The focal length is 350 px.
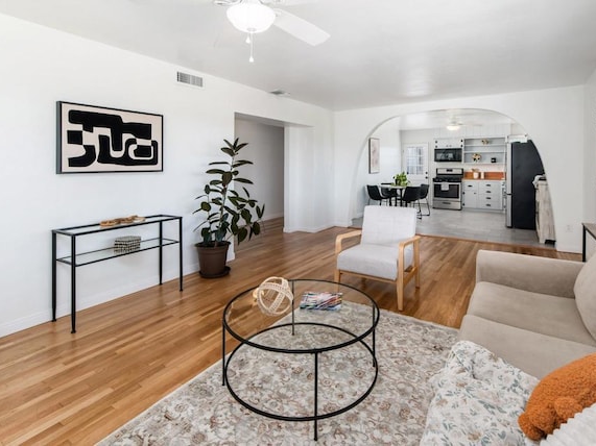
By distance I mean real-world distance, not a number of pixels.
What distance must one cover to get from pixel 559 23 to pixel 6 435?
4.64 metres

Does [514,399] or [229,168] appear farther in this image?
[229,168]

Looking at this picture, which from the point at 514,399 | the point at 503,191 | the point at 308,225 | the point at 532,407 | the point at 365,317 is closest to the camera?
the point at 532,407

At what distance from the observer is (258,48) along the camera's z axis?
3414 millimetres

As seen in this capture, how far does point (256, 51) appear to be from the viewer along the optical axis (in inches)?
138

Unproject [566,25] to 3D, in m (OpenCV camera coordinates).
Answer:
(2.28, -1.68, 2.90)

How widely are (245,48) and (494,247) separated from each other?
15.2ft

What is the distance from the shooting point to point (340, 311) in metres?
2.43

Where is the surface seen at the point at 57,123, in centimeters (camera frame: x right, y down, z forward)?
(-202, -84, 298)

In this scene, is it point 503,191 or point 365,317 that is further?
point 503,191

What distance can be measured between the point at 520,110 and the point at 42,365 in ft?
21.1

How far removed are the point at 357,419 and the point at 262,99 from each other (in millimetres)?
4582

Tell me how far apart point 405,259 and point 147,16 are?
3.03 meters

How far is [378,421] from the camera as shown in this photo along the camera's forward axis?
1730mm

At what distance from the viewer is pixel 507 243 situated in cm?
567

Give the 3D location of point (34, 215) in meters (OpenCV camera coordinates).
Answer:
(-2.16, -0.06, 2.93)

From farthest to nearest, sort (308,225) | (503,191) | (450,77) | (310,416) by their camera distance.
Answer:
(503,191)
(308,225)
(450,77)
(310,416)

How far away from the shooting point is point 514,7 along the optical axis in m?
2.58

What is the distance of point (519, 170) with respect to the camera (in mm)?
6631

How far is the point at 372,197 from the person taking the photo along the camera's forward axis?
8.63 m

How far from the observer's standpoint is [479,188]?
10.2 meters

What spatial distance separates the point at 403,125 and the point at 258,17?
9.37m

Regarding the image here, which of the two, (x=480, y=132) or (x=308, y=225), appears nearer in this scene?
(x=308, y=225)
